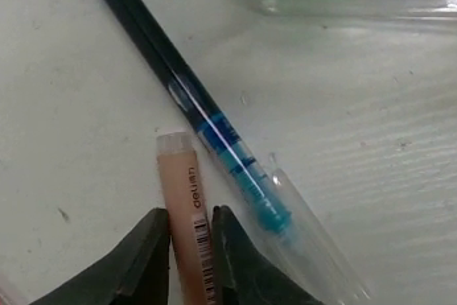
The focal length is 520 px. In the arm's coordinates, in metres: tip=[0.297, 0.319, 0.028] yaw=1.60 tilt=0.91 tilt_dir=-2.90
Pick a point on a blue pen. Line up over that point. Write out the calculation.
Blue pen: pixel (284, 227)
Going straight down, the gripper lands at: (191, 219)
Offset right in the image ≈ 0.026 m
Offset up in the image ≈ -0.003 m
Image right, in the arm's axes = (cos(yaw), sin(yaw)) = (cos(1.60), sin(1.60)) = (-0.029, 1.000)
Image up, in the arm's axes = (-sin(yaw), cos(yaw)) = (-1.000, -0.029)
Move = offset right × image right + offset up × image up = 0.026 × (-0.029, 1.000) + (-0.003) × (-1.000, -0.029) = (0.002, 0.026) m
New position = tip + move = (0.297, 0.319) + (0.002, 0.026) = (0.299, 0.345) m
Distance to move = √(0.002² + 0.026²) = 0.026 m
Lined up already (within 0.02 m)? 0.026 ≥ 0.02, so no
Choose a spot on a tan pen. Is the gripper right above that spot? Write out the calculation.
Tan pen: pixel (176, 155)
Going straight down, the gripper lands at: (191, 219)
Offset right in the image ≈ -0.004 m
Offset up in the image ≈ 0.018 m
Image right, in the arm's axes = (cos(yaw), sin(yaw)) = (cos(1.60), sin(1.60)) = (-0.029, 1.000)
Image up, in the arm's axes = (-sin(yaw), cos(yaw)) = (-1.000, -0.029)
Move = offset right × image right + offset up × image up = -0.004 × (-0.029, 1.000) + 0.018 × (-1.000, -0.029) = (-0.018, -0.005) m
New position = tip + move = (0.297, 0.319) + (-0.018, -0.005) = (0.279, 0.314) m
Distance to move = √((-0.018)² + (-0.005)²) = 0.019 m
Lined up (within 0.02 m)? 0.019 < 0.02, so yes
